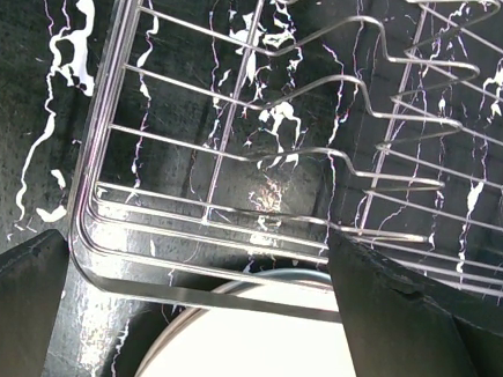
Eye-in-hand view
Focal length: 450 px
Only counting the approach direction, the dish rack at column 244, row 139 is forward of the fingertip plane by 12cm.
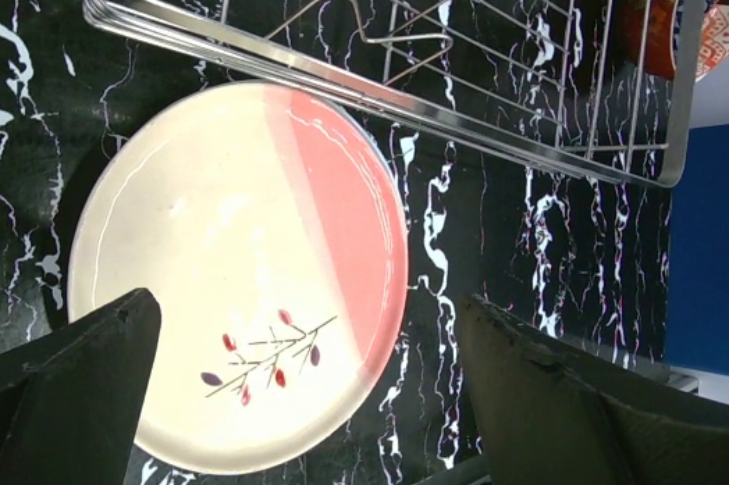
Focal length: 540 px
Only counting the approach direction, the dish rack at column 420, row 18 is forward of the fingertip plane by 28cm.
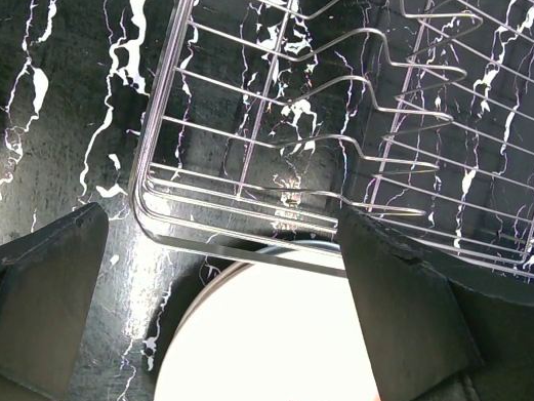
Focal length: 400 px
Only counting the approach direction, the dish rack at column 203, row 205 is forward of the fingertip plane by 8cm.
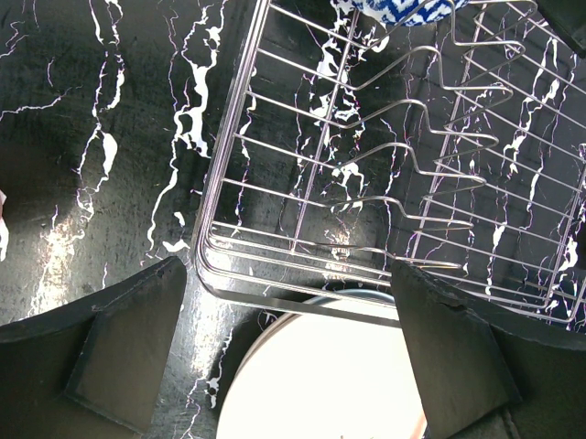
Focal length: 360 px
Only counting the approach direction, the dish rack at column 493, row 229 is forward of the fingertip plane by 15cm.
